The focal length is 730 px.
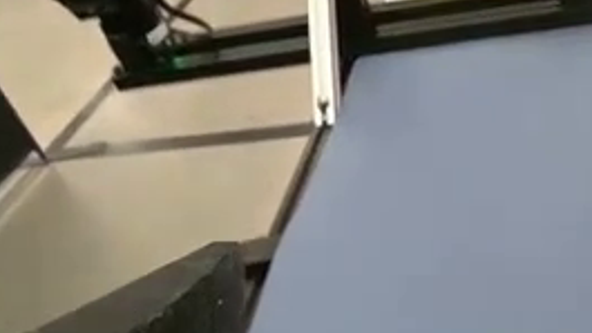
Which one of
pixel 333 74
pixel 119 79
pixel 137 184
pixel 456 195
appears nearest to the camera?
pixel 456 195

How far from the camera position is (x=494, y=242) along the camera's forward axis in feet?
1.480

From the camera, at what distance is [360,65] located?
2.246ft

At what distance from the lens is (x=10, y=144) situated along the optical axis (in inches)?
100.81

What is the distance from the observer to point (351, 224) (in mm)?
514

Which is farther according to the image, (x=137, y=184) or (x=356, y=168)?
(x=137, y=184)

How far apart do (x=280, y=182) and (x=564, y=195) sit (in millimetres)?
1603

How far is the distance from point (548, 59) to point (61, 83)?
8.988 feet

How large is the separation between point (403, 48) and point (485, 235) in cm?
27.4

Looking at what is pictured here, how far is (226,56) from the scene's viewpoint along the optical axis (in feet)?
2.519

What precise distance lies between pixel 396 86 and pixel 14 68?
3.018m

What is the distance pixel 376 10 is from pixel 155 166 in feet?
5.615

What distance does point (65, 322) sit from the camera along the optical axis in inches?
3.24

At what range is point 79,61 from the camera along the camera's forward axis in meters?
3.204

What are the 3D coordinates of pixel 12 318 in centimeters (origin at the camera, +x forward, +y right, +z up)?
(201.3, -70.4, -38.5)

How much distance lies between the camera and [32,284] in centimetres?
209.3

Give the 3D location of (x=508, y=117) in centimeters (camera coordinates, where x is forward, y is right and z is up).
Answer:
(54.7, 16.7, 3.8)

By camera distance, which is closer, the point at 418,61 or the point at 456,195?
the point at 456,195

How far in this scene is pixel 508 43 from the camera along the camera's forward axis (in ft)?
2.068

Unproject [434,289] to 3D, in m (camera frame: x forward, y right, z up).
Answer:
(0.441, 0.086, -0.076)

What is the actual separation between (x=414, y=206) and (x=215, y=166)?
1.748 metres

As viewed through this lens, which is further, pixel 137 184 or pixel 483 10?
pixel 137 184

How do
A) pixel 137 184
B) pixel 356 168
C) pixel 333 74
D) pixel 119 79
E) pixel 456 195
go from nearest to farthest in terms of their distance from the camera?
pixel 456 195 < pixel 356 168 < pixel 333 74 < pixel 119 79 < pixel 137 184
